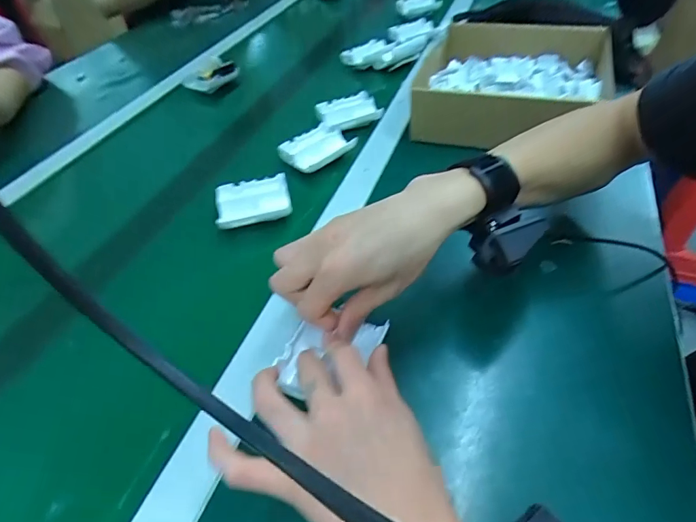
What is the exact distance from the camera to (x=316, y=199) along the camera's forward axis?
20.20 inches

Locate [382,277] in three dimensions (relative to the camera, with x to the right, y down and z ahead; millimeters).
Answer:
(24, 12, 307)

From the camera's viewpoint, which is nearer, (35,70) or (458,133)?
(458,133)

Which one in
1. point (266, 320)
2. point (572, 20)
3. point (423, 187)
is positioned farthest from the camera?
point (572, 20)

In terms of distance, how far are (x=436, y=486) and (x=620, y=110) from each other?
335 mm

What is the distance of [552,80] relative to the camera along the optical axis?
614mm

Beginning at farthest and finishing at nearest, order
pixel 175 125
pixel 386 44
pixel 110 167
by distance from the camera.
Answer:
pixel 110 167, pixel 175 125, pixel 386 44

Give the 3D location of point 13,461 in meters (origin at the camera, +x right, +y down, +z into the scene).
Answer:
(-0.260, 0.156, 0.337)

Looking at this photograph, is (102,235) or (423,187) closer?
(423,187)

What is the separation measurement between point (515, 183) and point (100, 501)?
41.8 cm

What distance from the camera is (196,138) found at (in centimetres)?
83.9

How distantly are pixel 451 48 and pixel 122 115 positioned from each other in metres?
0.580

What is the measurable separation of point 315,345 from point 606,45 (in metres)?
0.595

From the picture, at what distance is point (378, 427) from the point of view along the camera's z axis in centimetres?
25.2

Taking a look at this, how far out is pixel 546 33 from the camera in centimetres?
60.1

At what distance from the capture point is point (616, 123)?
1.201 ft

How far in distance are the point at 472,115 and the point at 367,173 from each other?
0.140m

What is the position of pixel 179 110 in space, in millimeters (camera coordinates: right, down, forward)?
(-301, -268, 772)

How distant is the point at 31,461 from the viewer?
34.1 centimetres

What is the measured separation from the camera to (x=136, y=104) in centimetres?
76.9

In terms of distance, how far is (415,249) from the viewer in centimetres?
30.4

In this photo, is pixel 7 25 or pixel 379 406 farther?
pixel 7 25

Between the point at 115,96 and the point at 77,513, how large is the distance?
0.718 m
